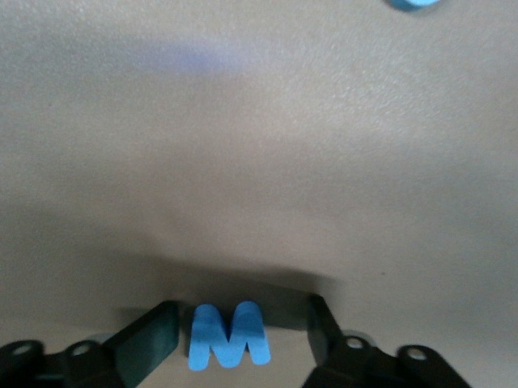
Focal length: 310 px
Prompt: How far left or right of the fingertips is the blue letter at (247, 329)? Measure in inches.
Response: Right by 0.2 inches.

